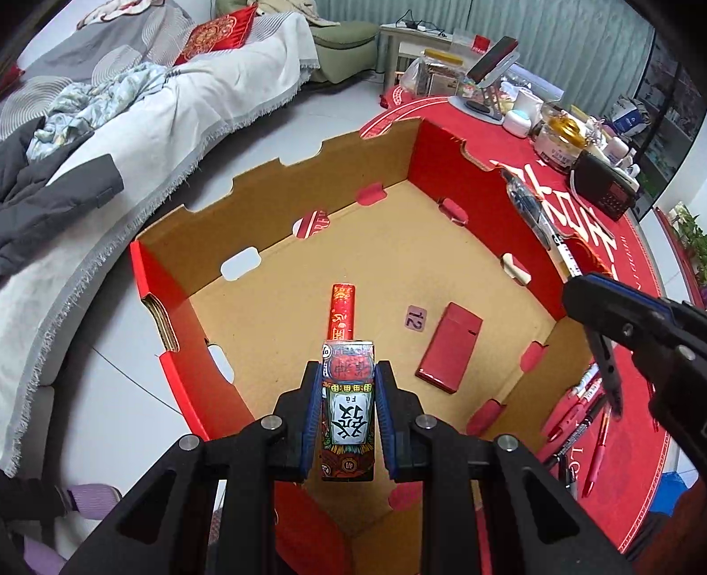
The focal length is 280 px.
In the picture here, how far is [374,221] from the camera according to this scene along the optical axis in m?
0.28

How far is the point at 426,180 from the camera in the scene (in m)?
0.29

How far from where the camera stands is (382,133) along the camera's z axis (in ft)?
0.77

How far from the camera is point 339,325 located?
0.662ft

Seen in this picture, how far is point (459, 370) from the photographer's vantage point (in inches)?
7.47

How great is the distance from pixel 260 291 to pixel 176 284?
75 millimetres

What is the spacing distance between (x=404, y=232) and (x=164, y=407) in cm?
69.8

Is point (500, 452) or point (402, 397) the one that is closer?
point (500, 452)

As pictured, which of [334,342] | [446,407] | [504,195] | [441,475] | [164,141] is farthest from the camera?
[164,141]

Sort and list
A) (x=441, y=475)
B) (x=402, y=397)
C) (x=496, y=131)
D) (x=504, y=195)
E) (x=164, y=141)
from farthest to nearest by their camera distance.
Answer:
1. (x=164, y=141)
2. (x=496, y=131)
3. (x=504, y=195)
4. (x=402, y=397)
5. (x=441, y=475)

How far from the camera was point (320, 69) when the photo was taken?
1.20 meters

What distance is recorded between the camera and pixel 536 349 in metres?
0.21

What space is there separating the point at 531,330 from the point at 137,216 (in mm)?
881

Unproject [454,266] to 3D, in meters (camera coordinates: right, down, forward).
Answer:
(0.098, -0.021, 0.253)

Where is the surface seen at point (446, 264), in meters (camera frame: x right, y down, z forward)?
(0.090, -0.022, 0.253)

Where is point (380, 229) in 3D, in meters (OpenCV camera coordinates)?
(0.027, -0.059, 0.271)

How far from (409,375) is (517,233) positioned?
0.17m

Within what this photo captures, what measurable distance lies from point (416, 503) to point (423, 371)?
100 mm

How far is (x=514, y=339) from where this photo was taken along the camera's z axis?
0.22 m

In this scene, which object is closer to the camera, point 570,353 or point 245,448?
point 245,448

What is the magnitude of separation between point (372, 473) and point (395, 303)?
14.6 cm

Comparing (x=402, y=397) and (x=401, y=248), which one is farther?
(x=401, y=248)

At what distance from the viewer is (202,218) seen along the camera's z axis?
17.6cm
